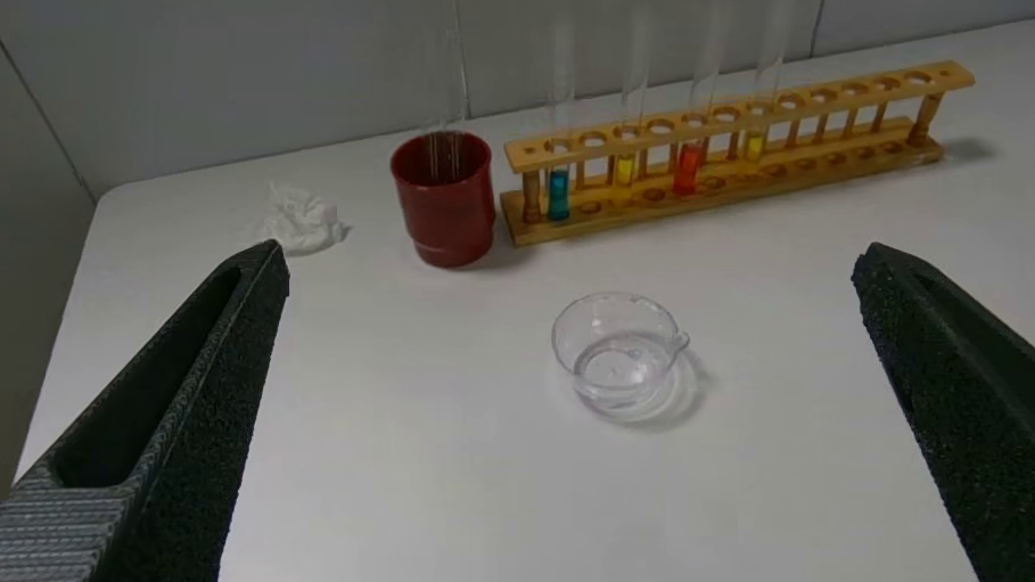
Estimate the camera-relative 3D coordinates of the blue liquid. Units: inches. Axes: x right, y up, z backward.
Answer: (1.6, 3.7, -23.9)
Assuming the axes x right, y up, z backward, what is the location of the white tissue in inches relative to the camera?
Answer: (-7.4, 2.1, -25.7)
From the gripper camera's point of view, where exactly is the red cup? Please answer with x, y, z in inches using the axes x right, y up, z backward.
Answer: (-2.3, 4.1, -24.5)
